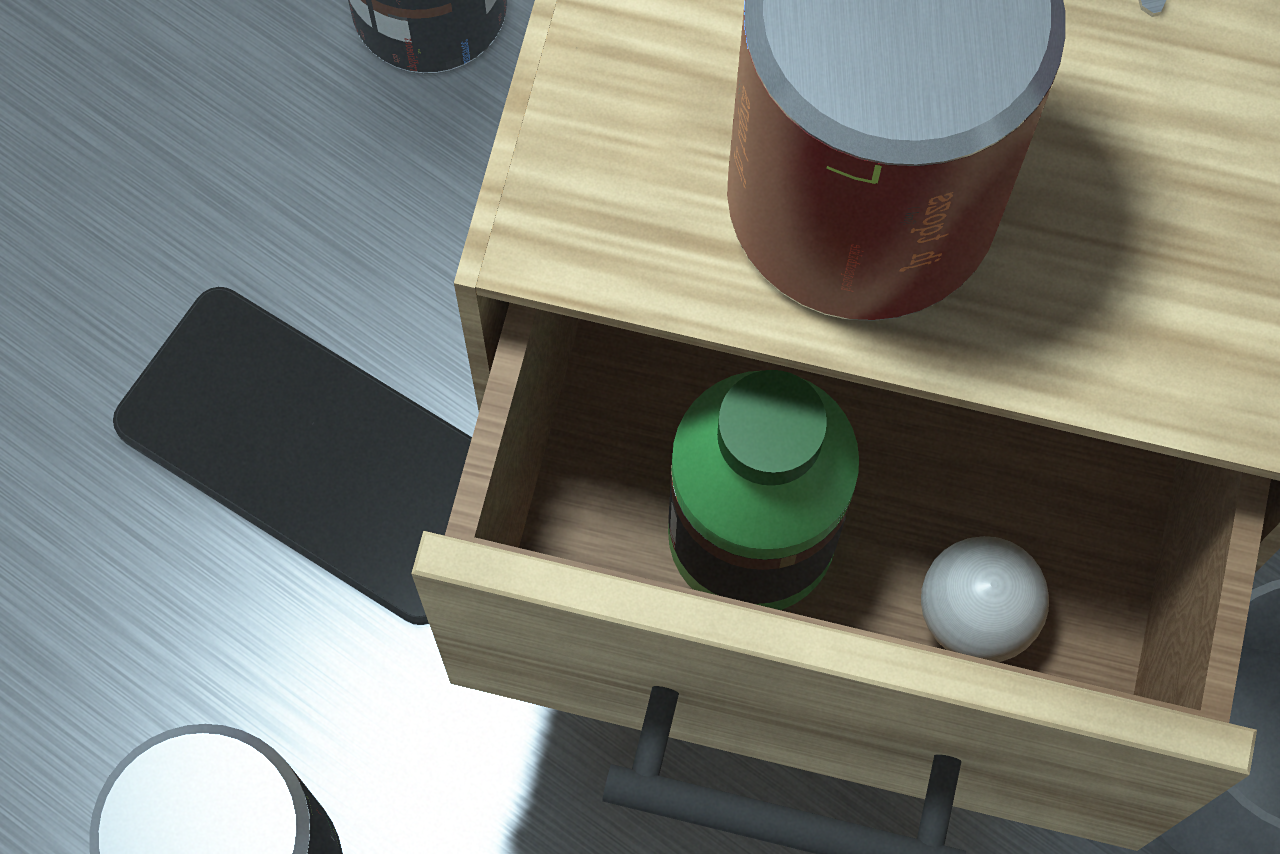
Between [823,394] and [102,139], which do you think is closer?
[823,394]

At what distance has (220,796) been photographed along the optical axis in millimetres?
808

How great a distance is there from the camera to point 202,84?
1009 millimetres

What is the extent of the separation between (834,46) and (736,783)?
43.6cm

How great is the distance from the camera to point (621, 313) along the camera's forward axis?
0.64m

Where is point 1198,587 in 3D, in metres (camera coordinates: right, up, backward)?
(0.161, -0.046, -0.694)

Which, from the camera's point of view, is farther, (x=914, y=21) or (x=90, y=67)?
(x=90, y=67)

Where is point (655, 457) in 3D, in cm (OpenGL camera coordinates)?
(0.5, -1.0, -78.9)

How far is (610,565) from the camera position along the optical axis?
2.552 feet

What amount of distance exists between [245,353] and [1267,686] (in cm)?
42.2

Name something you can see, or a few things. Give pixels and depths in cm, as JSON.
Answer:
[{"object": "bottle", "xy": [760, 488], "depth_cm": 67.9}, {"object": "ball", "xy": [985, 598], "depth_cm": 73.5}]

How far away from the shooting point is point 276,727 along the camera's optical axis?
92.6cm

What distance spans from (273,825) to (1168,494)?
0.32 meters

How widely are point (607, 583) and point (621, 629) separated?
0.044ft

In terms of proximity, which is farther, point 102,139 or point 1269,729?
point 102,139

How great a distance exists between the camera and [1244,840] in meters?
0.85

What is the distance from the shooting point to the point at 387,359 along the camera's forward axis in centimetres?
97.2

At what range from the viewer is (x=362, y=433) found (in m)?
0.95
